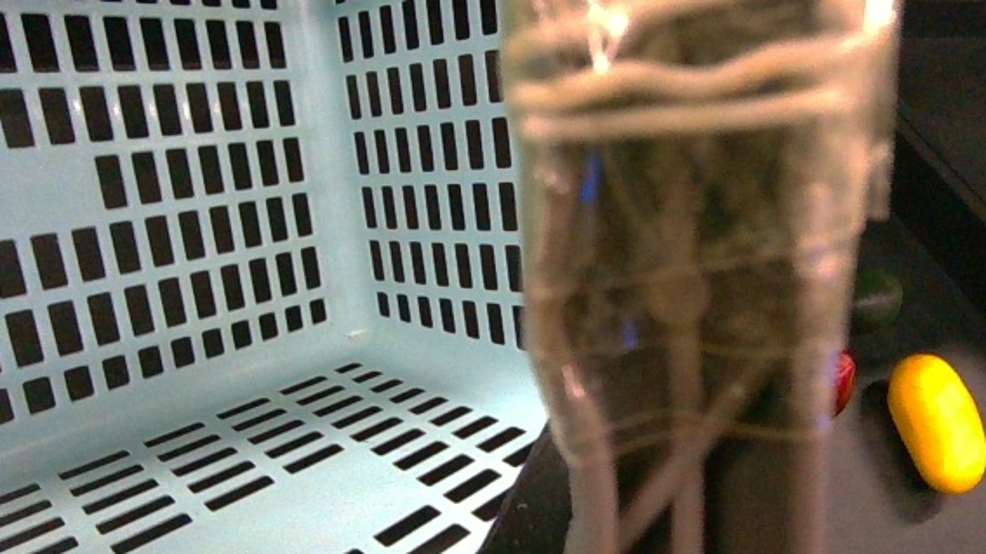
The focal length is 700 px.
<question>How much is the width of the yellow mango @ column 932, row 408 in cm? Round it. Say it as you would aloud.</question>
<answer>Seven centimetres</answer>
